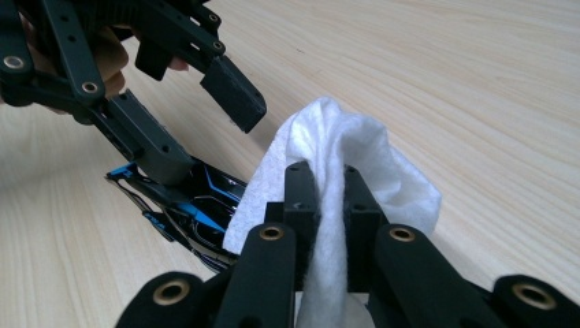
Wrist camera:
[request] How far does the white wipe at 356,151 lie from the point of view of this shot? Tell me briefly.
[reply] Close to 97 mm.
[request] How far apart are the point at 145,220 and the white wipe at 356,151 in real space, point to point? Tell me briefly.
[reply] Best guess: 172 mm.
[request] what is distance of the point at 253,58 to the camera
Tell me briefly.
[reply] 319 mm, roughly.
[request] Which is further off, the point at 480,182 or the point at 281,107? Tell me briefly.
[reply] The point at 281,107, by depth.
